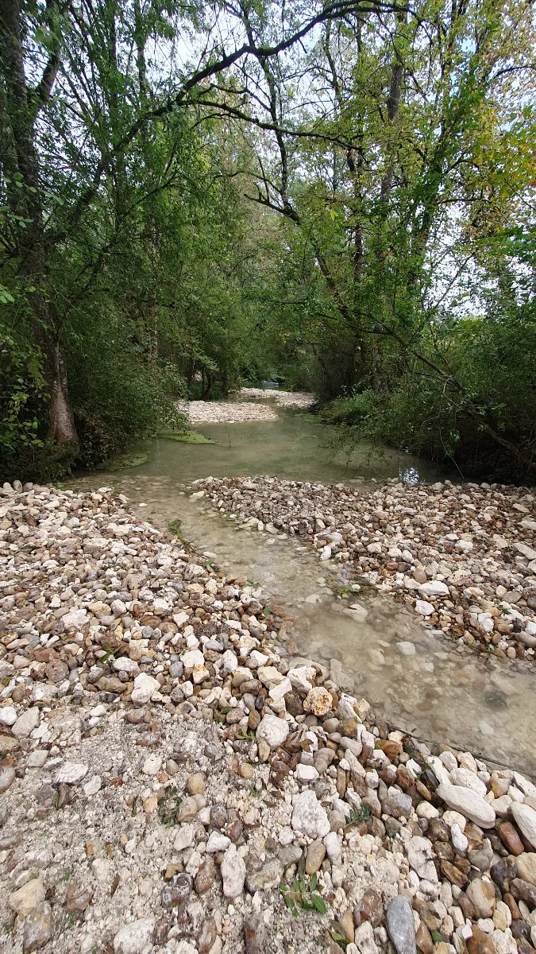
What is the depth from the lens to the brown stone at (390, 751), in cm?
172.9
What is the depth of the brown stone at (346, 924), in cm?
115.3
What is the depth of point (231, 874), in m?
1.256
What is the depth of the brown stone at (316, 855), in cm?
130.3
